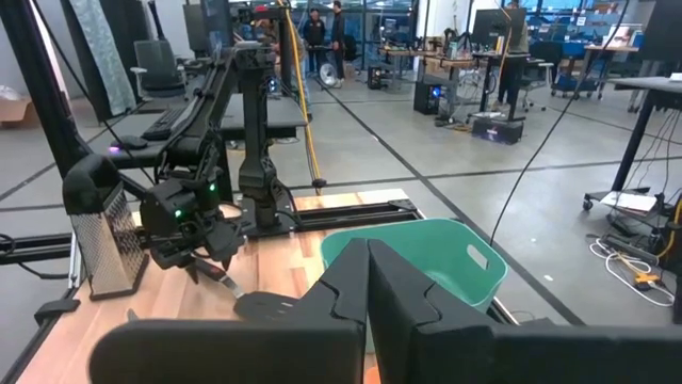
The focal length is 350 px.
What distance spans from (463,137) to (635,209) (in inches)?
88.54

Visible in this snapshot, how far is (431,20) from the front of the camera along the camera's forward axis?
5.82 meters

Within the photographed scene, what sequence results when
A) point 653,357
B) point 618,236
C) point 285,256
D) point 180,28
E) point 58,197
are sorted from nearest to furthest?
point 653,357 < point 285,256 < point 618,236 < point 58,197 < point 180,28

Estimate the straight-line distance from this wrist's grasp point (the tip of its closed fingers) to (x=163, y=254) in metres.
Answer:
0.54

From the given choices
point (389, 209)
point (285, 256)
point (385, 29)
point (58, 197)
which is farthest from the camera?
point (385, 29)

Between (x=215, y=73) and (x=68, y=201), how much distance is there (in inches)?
12.37

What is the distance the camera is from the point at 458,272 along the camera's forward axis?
0.64 m

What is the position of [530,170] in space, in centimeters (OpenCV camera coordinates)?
(191.1, -23.6, 339.3)

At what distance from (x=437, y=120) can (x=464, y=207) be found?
257.9cm

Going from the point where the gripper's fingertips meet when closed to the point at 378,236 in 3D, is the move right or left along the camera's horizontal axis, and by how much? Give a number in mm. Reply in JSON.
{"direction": "right", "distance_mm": 65}

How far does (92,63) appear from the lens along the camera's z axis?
4294mm

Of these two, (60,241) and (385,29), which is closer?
(60,241)

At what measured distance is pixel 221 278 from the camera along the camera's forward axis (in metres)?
0.64

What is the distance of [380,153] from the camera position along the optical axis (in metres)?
3.86

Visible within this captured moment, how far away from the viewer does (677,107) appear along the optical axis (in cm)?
215.1

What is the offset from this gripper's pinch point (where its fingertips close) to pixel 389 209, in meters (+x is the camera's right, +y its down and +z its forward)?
(0.126, 0.022, 0.797)

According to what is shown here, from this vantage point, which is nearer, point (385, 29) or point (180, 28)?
point (180, 28)

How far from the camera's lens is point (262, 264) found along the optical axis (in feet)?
2.35

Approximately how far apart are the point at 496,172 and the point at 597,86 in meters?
4.41

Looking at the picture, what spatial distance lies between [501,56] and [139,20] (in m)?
4.87

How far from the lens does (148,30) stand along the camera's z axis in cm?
491.1

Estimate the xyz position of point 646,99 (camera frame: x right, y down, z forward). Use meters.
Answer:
(2.084, -0.635, 2.299)

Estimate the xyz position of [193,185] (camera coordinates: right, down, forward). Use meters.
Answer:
(-0.227, -0.014, 0.541)

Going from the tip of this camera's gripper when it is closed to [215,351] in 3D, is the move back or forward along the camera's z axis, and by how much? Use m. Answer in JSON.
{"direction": "back", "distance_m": 0.075}

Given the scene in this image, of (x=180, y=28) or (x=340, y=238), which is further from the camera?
(x=180, y=28)

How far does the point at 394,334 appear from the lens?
0.239 ft

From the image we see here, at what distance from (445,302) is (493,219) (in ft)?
9.06
